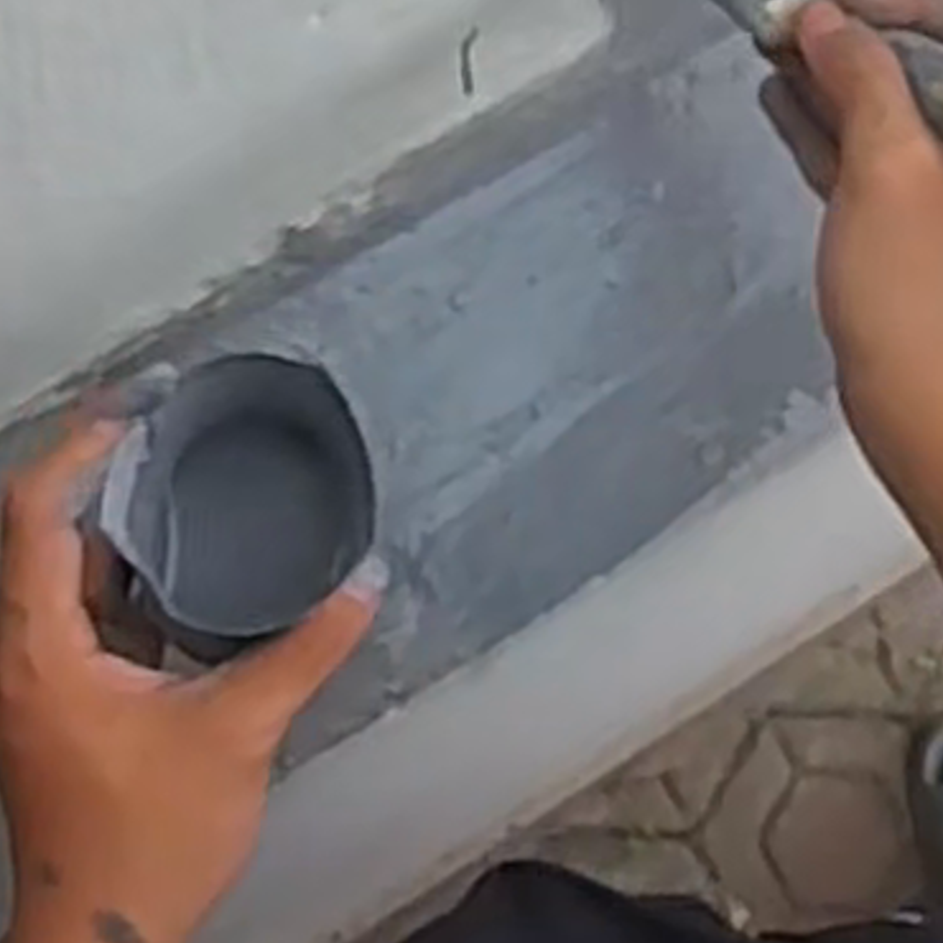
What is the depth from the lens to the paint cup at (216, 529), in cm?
51.8
